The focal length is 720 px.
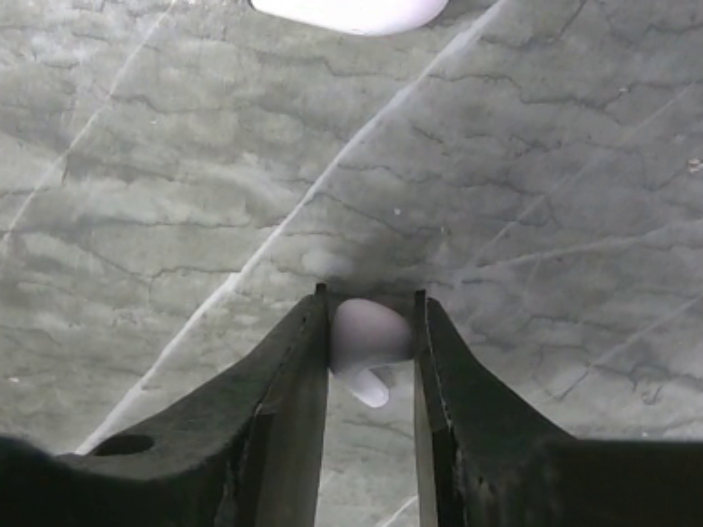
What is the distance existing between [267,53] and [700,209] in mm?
86

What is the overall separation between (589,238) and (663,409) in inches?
2.12

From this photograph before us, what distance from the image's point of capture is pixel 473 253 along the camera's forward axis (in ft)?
0.469

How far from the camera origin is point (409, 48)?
119 mm

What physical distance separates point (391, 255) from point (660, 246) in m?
0.054

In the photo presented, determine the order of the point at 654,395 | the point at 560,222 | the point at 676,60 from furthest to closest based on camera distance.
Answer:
the point at 654,395
the point at 560,222
the point at 676,60

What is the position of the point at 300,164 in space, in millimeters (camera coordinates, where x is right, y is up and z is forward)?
(-9, 19, 134)

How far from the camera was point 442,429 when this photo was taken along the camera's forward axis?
84 mm

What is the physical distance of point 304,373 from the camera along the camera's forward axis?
4.74 inches

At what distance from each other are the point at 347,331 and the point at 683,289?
0.230ft

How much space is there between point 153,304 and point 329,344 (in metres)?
0.039

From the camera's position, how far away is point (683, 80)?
11.8 cm

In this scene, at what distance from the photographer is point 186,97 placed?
0.419 ft

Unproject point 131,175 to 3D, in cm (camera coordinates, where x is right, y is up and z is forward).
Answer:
(-4.2, 1.7, 13.8)

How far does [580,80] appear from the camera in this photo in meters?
0.120

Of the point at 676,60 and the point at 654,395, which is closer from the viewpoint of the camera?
the point at 676,60

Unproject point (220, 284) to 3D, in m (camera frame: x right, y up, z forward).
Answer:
(-0.027, -0.004, 0.152)

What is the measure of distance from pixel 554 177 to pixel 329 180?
42 millimetres

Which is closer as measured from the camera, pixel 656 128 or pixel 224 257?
pixel 656 128

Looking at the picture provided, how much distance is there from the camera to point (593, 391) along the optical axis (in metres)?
0.163

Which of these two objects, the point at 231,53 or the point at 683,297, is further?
the point at 683,297

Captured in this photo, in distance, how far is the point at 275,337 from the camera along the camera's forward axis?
12.0cm

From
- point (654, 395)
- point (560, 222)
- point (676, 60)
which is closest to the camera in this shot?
point (676, 60)
